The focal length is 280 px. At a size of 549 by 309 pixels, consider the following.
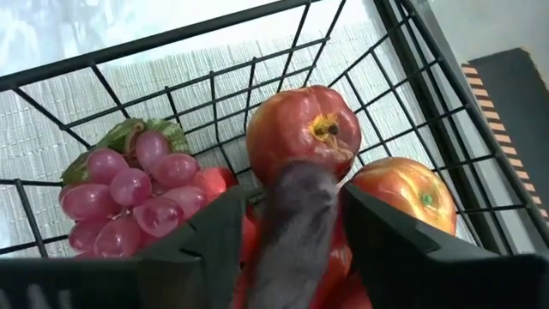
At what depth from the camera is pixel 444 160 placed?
0.924ft

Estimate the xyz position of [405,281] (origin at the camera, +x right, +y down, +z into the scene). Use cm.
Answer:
(3.1, 3.0, 6.5)

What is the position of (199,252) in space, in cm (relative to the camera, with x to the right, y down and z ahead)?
(-1.6, 2.1, 5.9)

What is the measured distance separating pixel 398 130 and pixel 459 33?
5.351 feet

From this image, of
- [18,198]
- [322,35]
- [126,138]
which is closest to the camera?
[126,138]

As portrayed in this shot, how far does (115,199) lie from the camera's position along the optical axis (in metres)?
0.134

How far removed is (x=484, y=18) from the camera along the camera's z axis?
1.566 metres

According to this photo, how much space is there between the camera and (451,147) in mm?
279

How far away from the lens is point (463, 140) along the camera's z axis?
0.284 m

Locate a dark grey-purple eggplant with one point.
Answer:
(296,215)

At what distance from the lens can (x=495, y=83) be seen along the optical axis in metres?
1.443

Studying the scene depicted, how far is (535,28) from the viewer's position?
1628 millimetres

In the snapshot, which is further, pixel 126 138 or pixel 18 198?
pixel 18 198

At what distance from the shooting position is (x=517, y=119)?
141.6 centimetres

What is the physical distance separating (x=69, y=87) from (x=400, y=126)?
0.304m

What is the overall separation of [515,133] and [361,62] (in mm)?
1581

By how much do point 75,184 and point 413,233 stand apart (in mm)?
145
